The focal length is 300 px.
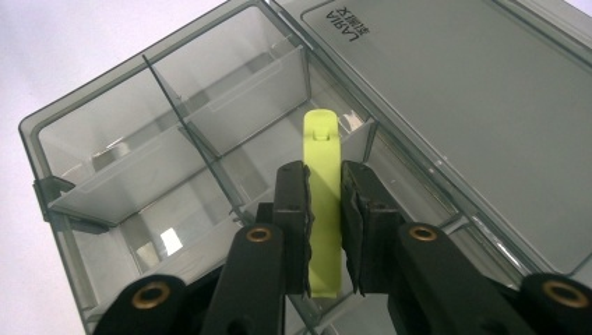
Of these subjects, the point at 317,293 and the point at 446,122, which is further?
the point at 446,122

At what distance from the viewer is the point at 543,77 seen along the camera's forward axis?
0.518ft

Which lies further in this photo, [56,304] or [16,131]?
[16,131]

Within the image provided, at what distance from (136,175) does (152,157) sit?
0.041 feet

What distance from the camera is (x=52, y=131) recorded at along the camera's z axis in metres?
0.144

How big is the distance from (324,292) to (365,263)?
19 mm

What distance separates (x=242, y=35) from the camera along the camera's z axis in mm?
166

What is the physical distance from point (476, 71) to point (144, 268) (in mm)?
202

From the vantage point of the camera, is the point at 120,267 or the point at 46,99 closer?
the point at 120,267

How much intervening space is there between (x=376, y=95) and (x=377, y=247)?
99mm

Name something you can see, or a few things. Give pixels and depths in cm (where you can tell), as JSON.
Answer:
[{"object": "yellow-green plastic clip", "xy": [321, 203], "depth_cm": 9.3}, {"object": "smoky clear compartment box", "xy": [105, 147]}]

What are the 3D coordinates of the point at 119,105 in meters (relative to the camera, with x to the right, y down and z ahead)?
(-0.091, -0.033, 0.157)

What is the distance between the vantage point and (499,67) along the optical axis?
0.535ft

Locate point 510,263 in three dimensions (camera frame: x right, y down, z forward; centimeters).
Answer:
(7.3, 3.2, 10.2)

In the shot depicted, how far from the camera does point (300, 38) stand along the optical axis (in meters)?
0.140

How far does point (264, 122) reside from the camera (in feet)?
0.537

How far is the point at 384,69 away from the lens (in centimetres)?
16.3

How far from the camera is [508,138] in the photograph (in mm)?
147
